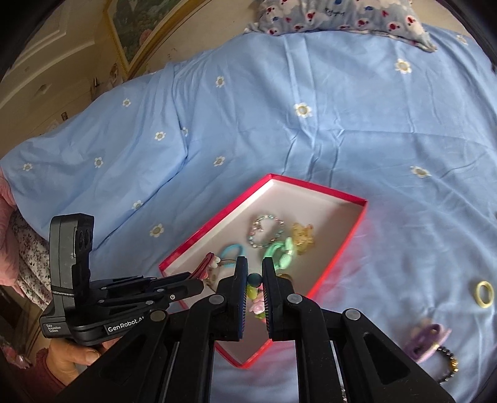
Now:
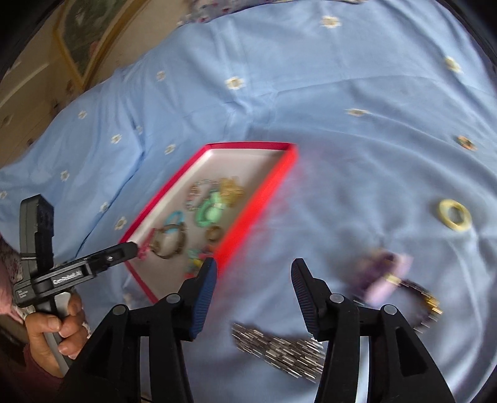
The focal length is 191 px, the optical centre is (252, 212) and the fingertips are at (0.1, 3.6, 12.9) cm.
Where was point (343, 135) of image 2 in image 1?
[409, 198]
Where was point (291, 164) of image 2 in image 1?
[362, 220]
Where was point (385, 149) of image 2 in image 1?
[445, 223]
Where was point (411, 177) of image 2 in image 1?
[460, 255]
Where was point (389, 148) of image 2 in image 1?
[448, 223]
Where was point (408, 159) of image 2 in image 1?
[461, 238]
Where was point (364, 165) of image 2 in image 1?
[426, 236]
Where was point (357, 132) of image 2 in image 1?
[421, 197]
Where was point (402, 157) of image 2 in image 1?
[457, 234]
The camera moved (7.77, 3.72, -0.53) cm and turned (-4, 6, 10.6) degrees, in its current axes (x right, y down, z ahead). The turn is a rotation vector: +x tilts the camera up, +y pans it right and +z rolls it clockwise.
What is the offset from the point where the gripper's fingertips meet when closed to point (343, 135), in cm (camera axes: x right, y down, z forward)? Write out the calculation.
Same point in image 1: (409, 198)
Lens distortion: too large to triangulate
Depth ≈ 25.3 cm
Right of the camera ≈ 14.0 cm
Down from the camera ≈ -11.9 cm
Offset = (right, down, depth) - fingertips = (14.0, -11.9, 25.3) - (0.1, 3.6, 12.9) = (13.9, -15.5, 12.4) cm
Between the fingers? no
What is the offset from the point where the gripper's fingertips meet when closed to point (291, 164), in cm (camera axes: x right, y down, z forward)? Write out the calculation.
Same point in image 1: (362, 220)
Lens distortion: too large to triangulate
Depth ≈ 27.7 cm
Right of the camera ≈ 5.8 cm
Down from the camera ≈ -7.3 cm
Offset = (right, down, depth) - fingertips = (5.8, -7.3, 27.7) - (0.1, 3.6, 12.9) = (5.7, -10.9, 14.8) cm
Between the fingers? no
